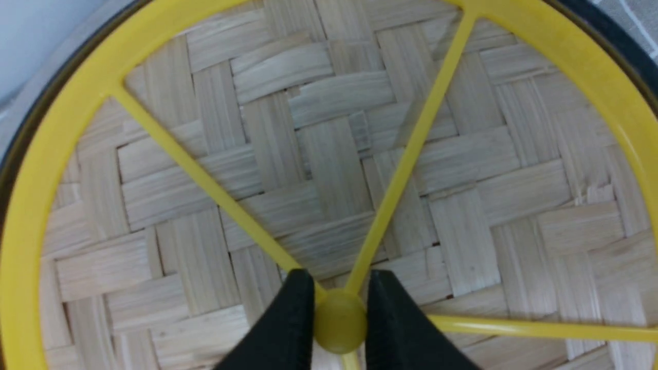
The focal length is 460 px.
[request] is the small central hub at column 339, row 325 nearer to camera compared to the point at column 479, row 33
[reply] Yes
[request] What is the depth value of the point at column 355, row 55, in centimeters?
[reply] 12.9 cm
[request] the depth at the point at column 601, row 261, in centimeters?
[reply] 13.3 cm
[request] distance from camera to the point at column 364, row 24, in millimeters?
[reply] 130 mm
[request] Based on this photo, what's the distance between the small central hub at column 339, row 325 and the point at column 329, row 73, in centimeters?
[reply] 6.8 cm
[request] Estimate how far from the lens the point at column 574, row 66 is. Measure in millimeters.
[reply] 140 mm
